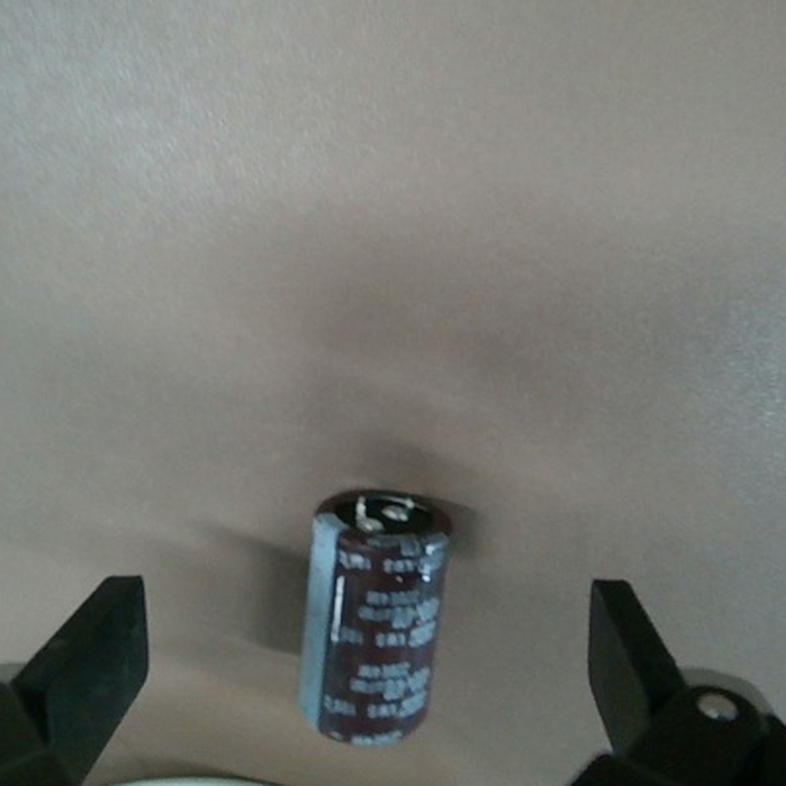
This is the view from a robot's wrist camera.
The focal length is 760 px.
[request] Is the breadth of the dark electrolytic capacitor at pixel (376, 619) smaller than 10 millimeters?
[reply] no
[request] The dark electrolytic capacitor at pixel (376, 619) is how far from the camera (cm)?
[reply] 15.4 centimeters
